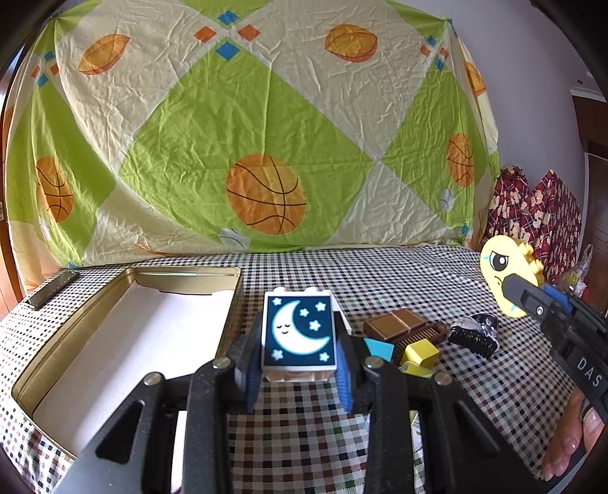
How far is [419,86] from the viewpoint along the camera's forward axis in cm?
40.3

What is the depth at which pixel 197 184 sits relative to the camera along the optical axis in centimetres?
38.7

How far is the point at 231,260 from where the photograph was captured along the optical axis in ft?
1.50

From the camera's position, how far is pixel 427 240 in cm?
56.0

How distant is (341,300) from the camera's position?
0.34 meters

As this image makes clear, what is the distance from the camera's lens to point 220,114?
0.35 m

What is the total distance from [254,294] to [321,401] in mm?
204

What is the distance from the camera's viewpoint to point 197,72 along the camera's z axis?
30.0cm

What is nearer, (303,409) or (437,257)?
(303,409)

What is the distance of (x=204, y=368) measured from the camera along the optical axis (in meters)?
0.07

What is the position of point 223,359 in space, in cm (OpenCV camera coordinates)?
(-2.8, 3.8, 7.9)

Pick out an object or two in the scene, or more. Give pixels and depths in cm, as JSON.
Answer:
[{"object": "brown ridged bar", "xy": [399, 325], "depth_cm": 24.8}, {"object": "open gold tin", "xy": [236, 304], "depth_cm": 24.3}]

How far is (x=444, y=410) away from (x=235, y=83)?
495 mm

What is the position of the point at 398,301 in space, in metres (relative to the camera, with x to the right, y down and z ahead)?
(0.154, 0.063, 0.328)

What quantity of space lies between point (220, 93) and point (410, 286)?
1.618 feet

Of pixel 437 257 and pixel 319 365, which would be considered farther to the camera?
pixel 437 257

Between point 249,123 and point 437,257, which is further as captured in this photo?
point 437,257

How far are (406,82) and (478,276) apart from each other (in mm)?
491
